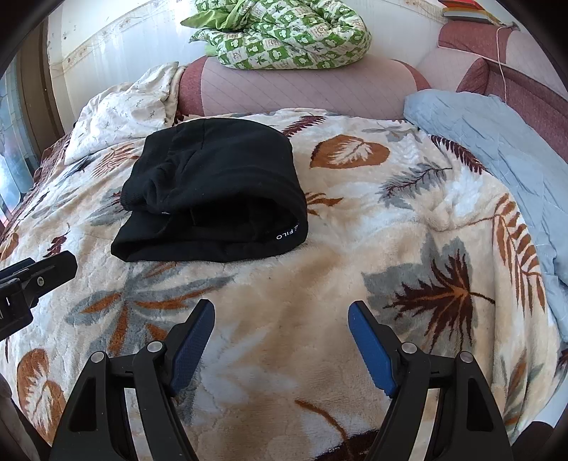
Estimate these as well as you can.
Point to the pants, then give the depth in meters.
(x=213, y=192), 0.132 metres
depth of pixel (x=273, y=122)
0.418 metres
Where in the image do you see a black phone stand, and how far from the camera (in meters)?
I'd need a view that shows the black phone stand, and this one doesn't.
